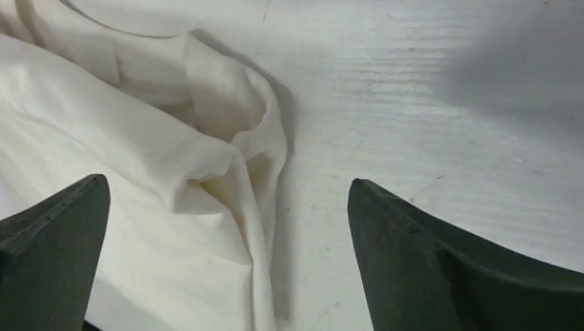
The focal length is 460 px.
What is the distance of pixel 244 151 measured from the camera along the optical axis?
0.669 ft

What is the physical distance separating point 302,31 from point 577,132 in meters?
0.10

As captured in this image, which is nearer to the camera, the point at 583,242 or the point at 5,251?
the point at 5,251

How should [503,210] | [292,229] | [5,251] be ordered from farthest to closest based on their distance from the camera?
[292,229] > [503,210] > [5,251]

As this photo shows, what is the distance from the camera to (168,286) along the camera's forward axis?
28.5 centimetres

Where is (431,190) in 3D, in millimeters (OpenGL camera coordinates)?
(54, -9, -189)

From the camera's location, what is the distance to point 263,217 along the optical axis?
23.1 centimetres

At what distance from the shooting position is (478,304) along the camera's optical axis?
0.252 ft

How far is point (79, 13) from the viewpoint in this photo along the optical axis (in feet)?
0.79

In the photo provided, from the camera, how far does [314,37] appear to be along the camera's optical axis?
6.97 inches

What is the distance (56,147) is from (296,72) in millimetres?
163

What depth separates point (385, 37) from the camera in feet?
0.53

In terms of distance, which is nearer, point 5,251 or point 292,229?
point 5,251

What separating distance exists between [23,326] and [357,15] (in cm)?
13.8

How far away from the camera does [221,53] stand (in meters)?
0.20

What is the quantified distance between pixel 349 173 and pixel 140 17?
5.05 inches

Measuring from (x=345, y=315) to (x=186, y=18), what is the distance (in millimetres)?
177

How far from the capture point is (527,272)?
0.08 meters

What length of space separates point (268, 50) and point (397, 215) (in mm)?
105

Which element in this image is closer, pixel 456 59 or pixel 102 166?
pixel 456 59

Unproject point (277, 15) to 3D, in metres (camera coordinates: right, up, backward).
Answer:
(-0.006, 0.060, -0.179)

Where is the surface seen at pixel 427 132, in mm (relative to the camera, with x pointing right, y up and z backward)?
(50, 13, -175)

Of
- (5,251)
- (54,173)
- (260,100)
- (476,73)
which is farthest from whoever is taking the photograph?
(54,173)
